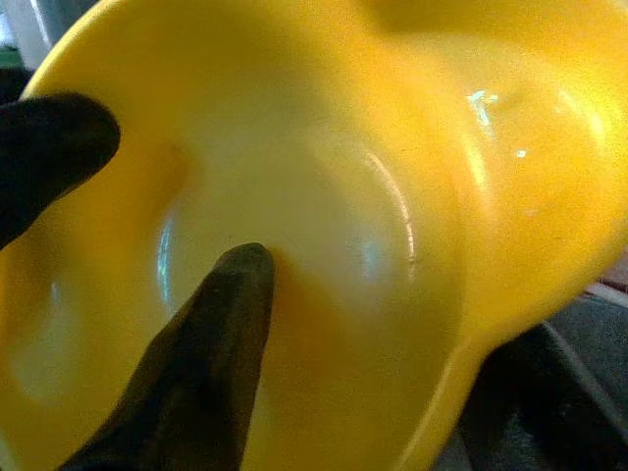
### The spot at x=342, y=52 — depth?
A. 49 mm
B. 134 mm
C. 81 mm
C

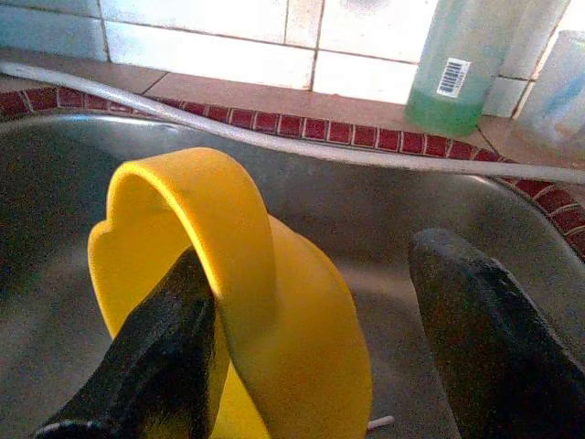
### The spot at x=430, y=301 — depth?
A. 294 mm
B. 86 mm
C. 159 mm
B

